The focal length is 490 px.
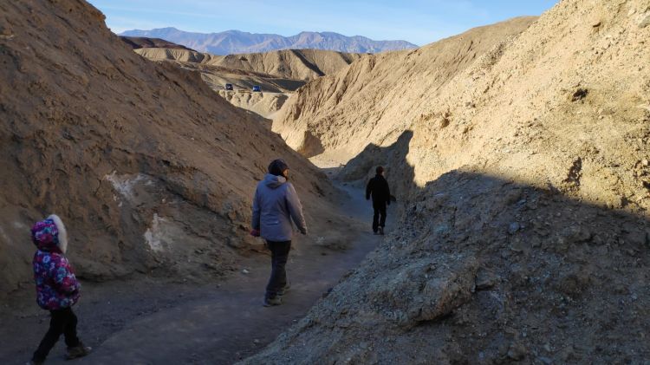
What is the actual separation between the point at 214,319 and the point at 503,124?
11.5 ft

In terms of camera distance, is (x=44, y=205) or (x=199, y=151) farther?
(x=199, y=151)

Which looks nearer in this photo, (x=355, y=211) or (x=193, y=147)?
(x=193, y=147)

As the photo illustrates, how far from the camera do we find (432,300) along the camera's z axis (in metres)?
3.04

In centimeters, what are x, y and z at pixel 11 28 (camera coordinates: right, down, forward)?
(-447, -220, 704)

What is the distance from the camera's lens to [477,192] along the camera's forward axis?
3.93 meters

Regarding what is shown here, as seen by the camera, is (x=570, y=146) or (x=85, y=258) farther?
(x=85, y=258)

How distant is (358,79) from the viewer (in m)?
28.4

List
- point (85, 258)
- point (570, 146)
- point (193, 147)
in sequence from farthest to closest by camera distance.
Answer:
1. point (193, 147)
2. point (85, 258)
3. point (570, 146)

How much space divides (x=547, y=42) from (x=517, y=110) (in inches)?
91.1

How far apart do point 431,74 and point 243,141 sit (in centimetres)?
1442

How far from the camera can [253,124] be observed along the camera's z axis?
13195 mm

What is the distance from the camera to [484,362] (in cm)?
278

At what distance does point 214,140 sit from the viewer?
32.8ft

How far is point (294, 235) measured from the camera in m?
8.04

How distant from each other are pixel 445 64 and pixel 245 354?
21327 millimetres

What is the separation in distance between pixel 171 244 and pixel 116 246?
676mm

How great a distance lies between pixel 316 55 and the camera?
7250cm

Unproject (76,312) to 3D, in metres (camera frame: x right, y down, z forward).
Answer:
(-2.58, 1.35, 5.12)

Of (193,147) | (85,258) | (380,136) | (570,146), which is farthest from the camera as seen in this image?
(380,136)

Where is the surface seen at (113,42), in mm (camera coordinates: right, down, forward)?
(-4261, -2835, 9961)

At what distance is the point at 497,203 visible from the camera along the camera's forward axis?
3658 mm

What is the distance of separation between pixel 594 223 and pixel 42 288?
4.14m
